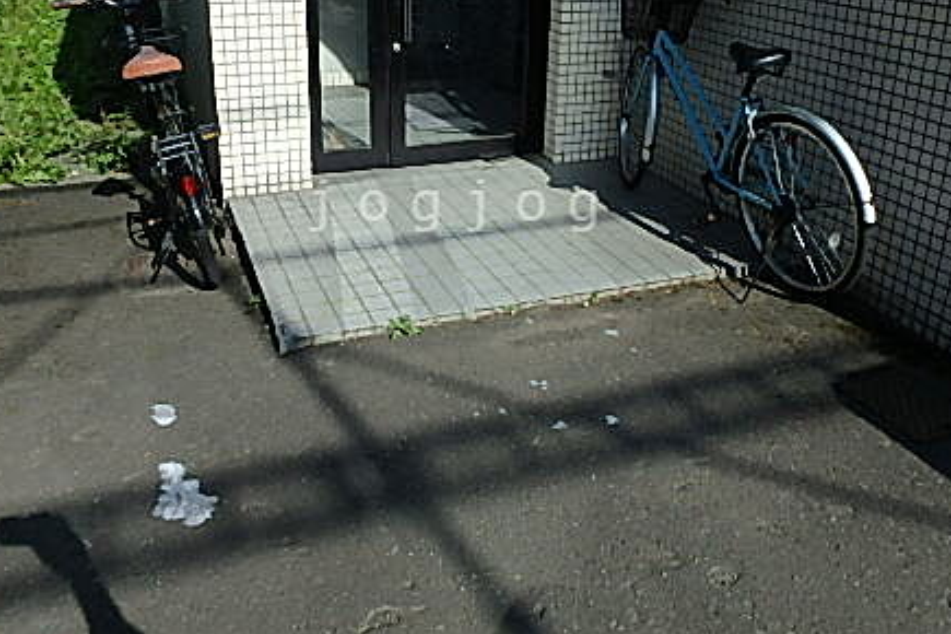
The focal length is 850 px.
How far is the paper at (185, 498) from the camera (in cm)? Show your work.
Opposite edges: (182, 464), (182, 526)
Physical size ≈ 14.8 cm
Size in pixels = 526 - 464 = 62 px
Distance from the camera = focal length * physical size / size in pixels = 850 * 14.8 / 62 = 202.9 cm
